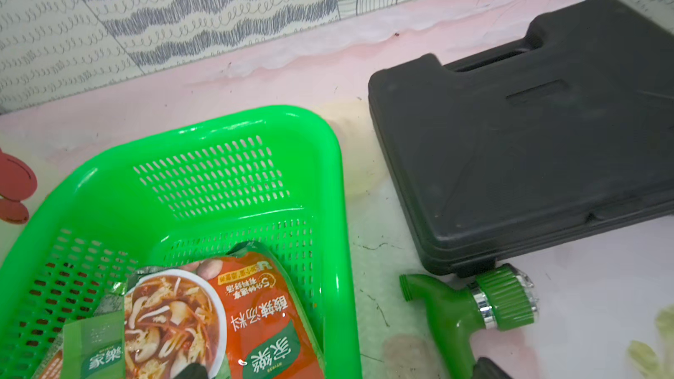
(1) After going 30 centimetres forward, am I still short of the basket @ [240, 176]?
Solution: No.
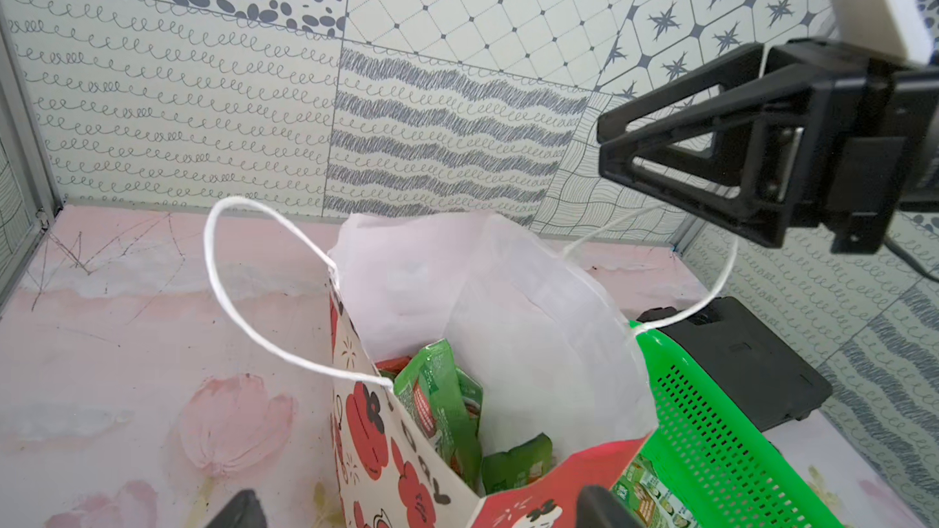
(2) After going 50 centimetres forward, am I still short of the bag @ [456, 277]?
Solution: No.
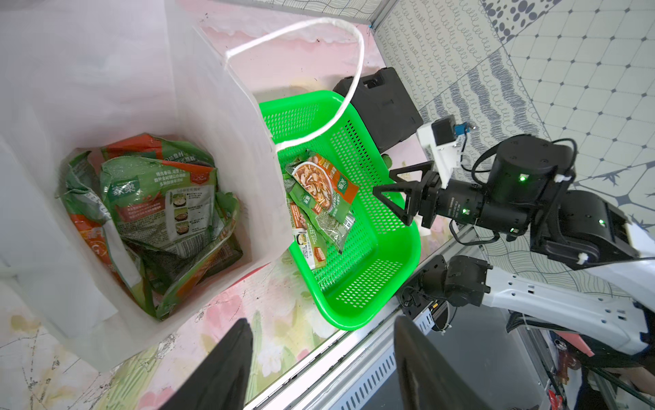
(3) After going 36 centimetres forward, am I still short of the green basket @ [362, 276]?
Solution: No.
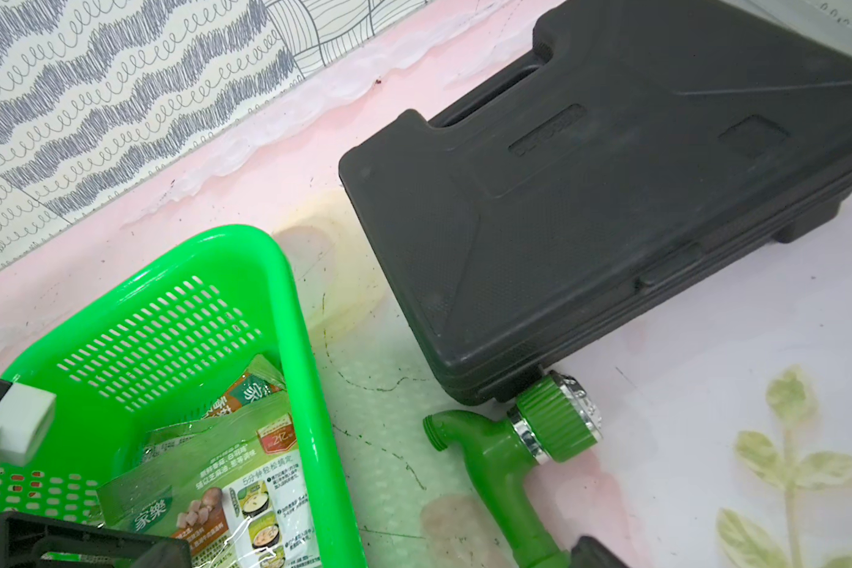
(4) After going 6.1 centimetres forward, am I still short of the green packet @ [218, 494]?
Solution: Yes.
